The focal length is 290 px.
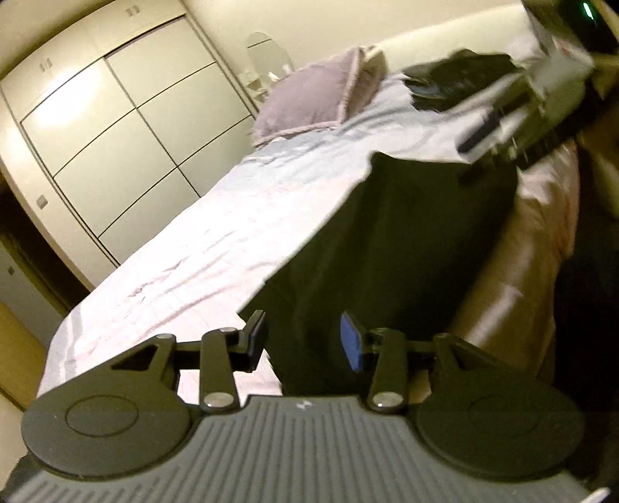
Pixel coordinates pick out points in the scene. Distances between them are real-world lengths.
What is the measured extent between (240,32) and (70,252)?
209.2 cm

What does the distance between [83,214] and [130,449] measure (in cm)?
232.9

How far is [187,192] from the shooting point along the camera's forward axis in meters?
2.04

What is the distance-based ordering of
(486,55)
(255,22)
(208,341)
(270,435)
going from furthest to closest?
(255,22), (486,55), (208,341), (270,435)

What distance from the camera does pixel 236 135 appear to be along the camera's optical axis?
2150mm

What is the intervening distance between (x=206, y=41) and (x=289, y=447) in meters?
2.73

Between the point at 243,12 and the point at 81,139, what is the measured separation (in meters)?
1.50

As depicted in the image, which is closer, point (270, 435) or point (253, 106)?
point (270, 435)

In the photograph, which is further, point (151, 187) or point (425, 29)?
point (151, 187)

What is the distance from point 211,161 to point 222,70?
81.1 centimetres

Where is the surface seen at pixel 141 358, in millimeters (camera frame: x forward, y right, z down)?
(81, -56, 35)

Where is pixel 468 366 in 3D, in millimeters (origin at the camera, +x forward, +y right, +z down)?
(74, 50, 35)

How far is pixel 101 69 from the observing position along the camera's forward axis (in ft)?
4.82

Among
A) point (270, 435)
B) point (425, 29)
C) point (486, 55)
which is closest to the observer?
point (270, 435)

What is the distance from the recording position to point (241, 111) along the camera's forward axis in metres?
2.13

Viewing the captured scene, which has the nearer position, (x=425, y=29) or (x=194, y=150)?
(x=425, y=29)

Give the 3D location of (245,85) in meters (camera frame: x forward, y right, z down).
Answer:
(2.012, -0.496, -1.375)

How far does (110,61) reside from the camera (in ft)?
4.91

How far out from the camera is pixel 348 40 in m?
1.22

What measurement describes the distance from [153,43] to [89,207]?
1438mm

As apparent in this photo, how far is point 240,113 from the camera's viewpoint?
2.13 m

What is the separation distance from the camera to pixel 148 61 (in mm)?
1659

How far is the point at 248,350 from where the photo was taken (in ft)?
0.33
